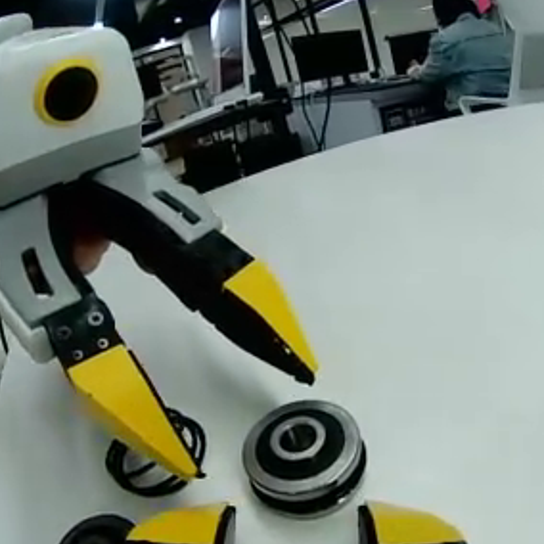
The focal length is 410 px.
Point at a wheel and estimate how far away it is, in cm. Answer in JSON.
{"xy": [303, 454], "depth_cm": 12.8}
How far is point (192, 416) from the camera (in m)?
0.185
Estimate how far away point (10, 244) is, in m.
0.128
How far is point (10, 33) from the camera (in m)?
0.110
